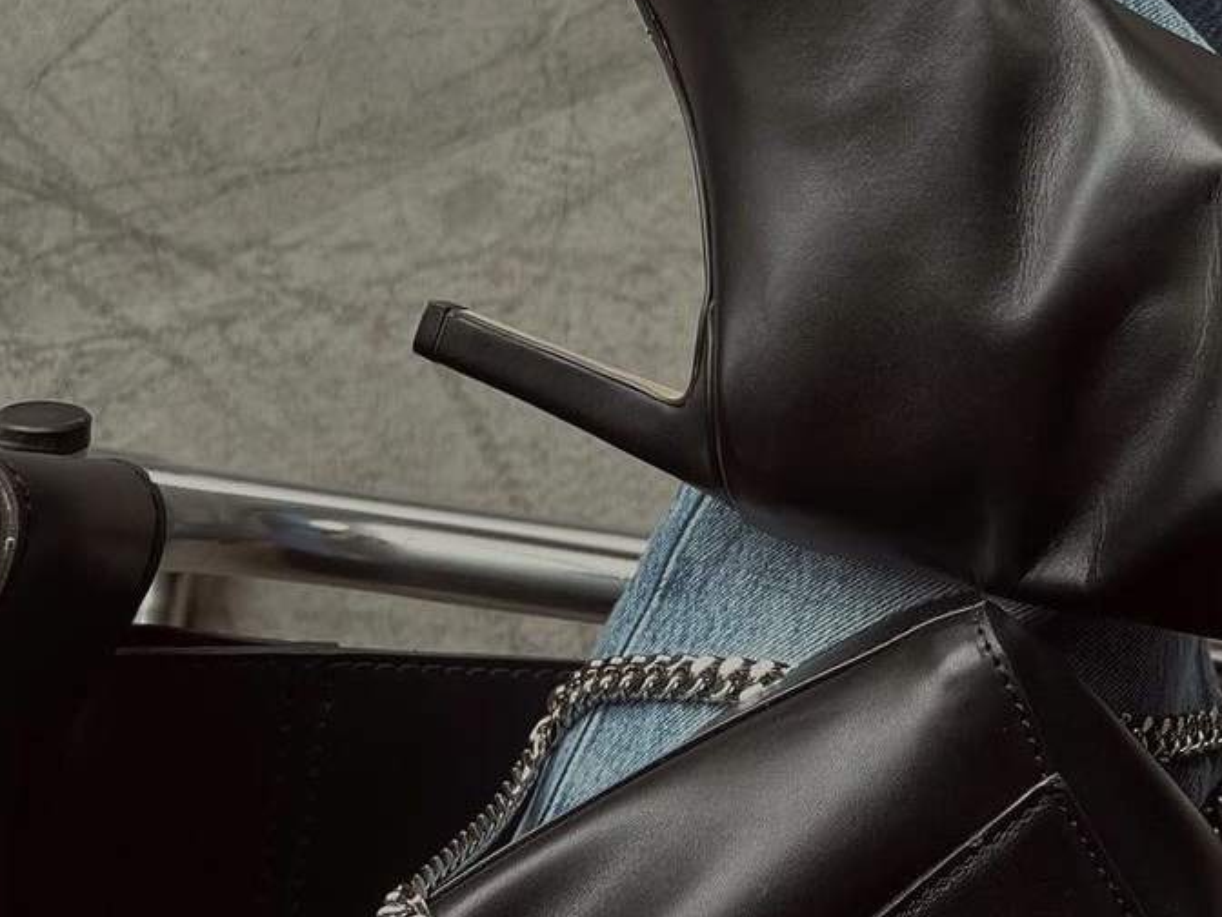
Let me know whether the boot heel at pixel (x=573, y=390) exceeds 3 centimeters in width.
No.
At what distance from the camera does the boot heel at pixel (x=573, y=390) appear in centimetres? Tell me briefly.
The range from the camera to the boot heel at pixel (x=573, y=390) is 73.6 centimeters.
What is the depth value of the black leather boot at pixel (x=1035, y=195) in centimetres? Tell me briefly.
The black leather boot at pixel (x=1035, y=195) appears at a camera distance of 69.9 centimeters.
